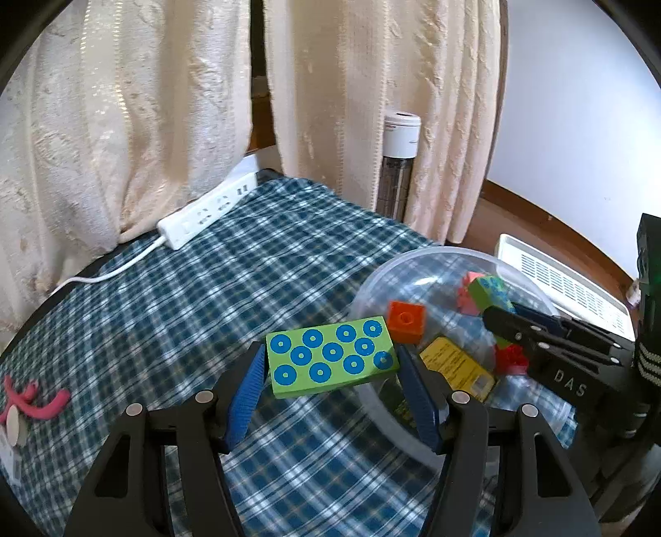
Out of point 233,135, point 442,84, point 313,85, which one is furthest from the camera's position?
point 442,84

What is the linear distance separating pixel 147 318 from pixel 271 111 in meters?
0.427

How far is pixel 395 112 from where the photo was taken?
0.485 m

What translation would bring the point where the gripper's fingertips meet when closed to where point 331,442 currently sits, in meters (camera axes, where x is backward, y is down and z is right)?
(-0.027, 0.083, 0.000)

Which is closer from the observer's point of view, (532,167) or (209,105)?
(209,105)

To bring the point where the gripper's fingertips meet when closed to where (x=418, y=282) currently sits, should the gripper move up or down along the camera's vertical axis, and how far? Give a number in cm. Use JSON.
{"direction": "up", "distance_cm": 3.2}

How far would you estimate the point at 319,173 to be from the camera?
1.733ft

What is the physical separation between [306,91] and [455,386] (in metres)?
0.528

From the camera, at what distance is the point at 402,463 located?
5.60 inches

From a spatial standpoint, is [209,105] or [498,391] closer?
[498,391]

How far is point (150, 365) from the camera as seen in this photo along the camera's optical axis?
0.632 feet

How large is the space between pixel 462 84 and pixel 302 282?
1.051 m

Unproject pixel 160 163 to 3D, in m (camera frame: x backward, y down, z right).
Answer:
(-0.316, -0.190, -0.282)

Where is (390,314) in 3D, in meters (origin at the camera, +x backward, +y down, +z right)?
(-0.212, 0.029, 0.050)

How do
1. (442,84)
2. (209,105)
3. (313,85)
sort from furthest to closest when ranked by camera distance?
(442,84) > (313,85) > (209,105)

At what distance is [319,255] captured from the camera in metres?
0.296

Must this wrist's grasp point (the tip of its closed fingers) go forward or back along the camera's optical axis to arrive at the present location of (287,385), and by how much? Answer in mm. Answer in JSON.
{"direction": "back", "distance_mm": 28}

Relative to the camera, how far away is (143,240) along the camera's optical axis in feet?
1.097

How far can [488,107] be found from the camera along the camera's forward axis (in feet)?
2.744

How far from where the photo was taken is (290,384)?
103 mm

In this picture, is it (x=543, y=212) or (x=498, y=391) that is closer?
(x=498, y=391)

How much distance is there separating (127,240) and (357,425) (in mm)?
421

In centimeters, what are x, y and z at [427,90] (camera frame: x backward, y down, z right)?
(-55.2, -55.4, 28.0)

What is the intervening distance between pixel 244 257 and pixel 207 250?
64mm

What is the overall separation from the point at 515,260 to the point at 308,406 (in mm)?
568

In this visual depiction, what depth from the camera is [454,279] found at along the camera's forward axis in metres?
0.266

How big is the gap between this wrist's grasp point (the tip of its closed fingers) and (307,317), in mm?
108
